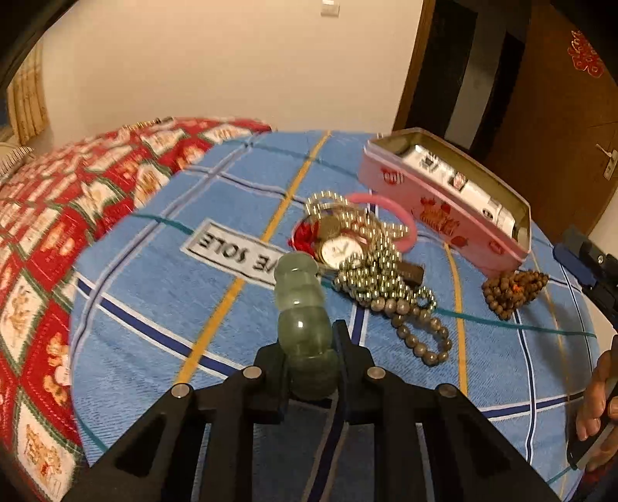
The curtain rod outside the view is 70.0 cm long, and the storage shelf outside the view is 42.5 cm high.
<question>please estimate depth for the blue checked cloth at x=155, y=309</question>
<answer>0.112 meters</answer>
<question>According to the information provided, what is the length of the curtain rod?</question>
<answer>The curtain rod is 70.0 cm long.</answer>
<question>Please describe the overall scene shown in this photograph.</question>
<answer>A black gripper holds a translucent green, segmented object above a surface covered with a blue striped cloth. Beaded jewellery, a pink ring-shaped item, a white label with black lettering and an open pink tin rest on the cloth. A red patterned fabric lies to the left, and a brown door stands in the background at the right.</answer>
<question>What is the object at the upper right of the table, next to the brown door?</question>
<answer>It is an open pink tin with red decorations on its side.</answer>
<question>How far is the open pink tin at x=444, y=209 from me, looking through this camera?</question>
<answer>0.187 meters</answer>
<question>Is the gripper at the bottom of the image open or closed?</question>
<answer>Closed on an object.</answer>
<question>Not the pixel distance, the real one: how far is the surface at x=262, y=105 from the open pink tin at x=444, y=209?</question>
<answer>1.270 meters</answer>
<question>So how far is the blue checked cloth at x=155, y=309 from the surface at x=359, y=261?</question>
<answer>0.127 meters</answer>
